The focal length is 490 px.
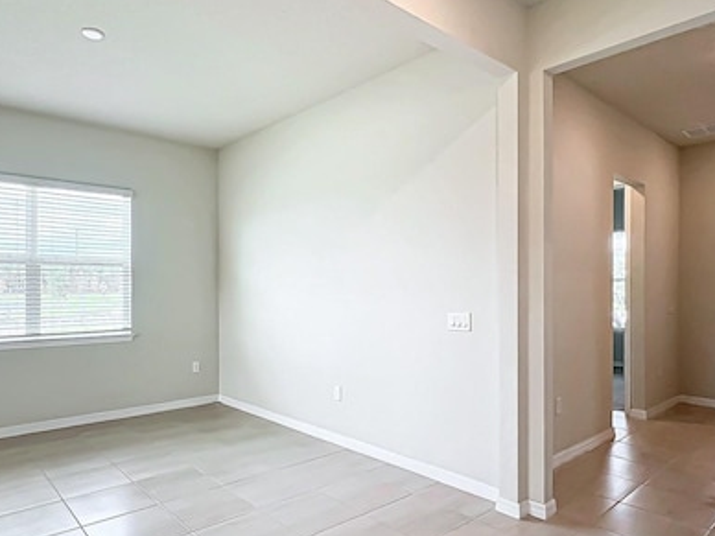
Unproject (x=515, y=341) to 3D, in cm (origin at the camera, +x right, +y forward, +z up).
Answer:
(88, 287, -43)

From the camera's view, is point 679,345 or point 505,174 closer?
point 505,174

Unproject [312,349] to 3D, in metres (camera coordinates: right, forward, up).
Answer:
(-0.43, 4.35, -0.74)

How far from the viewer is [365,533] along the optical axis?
2575 millimetres

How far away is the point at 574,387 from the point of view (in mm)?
3959

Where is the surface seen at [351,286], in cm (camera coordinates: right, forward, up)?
(-7, 402, -16)

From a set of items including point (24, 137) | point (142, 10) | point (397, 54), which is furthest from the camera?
point (24, 137)

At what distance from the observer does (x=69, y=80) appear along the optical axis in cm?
361

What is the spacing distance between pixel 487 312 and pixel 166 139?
381 centimetres

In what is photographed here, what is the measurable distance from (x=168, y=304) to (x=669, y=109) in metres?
5.07

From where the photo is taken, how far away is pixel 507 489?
9.45ft

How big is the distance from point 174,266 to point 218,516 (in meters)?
3.11

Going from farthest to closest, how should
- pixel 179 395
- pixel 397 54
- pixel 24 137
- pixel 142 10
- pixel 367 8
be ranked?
pixel 179 395
pixel 24 137
pixel 397 54
pixel 142 10
pixel 367 8

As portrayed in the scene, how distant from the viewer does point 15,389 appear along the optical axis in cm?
405

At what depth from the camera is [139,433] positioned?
13.7 ft

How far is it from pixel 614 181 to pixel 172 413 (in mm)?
4781

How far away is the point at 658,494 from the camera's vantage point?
10.6 ft

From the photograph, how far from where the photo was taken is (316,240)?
14.2 feet

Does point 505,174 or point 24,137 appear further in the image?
point 24,137

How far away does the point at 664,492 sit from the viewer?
3256mm

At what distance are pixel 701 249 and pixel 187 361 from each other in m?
5.76

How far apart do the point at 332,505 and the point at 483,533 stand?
0.86m

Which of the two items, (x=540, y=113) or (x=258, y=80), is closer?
(x=540, y=113)
